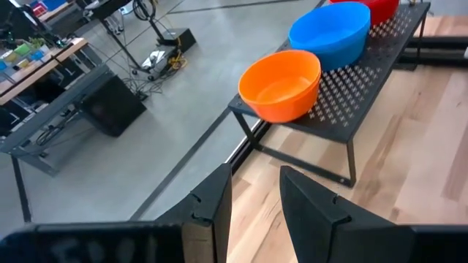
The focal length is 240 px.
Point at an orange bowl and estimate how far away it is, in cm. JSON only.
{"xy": [281, 84], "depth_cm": 38.7}
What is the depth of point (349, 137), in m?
0.289
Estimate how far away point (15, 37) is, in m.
2.384
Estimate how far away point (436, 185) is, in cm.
33.6
